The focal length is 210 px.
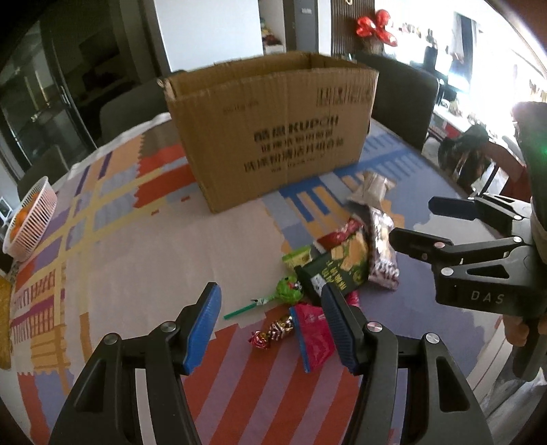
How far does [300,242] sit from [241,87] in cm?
16.7

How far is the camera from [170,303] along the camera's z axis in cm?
19.8

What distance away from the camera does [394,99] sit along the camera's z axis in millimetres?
541

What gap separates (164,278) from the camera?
214 mm

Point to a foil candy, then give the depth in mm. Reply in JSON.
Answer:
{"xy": [274, 333], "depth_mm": 163}

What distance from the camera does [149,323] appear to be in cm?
18.5

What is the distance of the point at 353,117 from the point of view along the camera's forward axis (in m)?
0.214

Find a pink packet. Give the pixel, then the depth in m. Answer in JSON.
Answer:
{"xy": [315, 332], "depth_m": 0.151}

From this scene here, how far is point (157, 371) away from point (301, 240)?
196 millimetres

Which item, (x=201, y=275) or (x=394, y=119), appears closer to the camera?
(x=201, y=275)

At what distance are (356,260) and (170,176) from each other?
0.306 metres

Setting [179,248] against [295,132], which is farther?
[179,248]

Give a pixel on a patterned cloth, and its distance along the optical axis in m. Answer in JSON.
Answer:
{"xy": [144, 260], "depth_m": 0.229}

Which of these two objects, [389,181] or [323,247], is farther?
[389,181]

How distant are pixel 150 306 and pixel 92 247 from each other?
0.174 m

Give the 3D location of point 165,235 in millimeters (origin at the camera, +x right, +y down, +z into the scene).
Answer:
(-136, 4, 248)

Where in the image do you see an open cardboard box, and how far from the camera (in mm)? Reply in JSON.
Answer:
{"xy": [274, 134], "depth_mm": 198}

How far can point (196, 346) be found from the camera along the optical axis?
0.236 feet

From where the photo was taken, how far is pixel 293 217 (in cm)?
24.9

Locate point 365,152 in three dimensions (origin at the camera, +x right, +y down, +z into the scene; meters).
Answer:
(0.161, -0.136, 0.314)

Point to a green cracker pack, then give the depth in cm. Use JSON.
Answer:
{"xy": [338, 267], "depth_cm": 18.4}

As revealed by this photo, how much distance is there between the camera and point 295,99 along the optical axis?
0.564 feet

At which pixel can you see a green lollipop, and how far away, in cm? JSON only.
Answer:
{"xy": [287, 291], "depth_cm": 17.8}
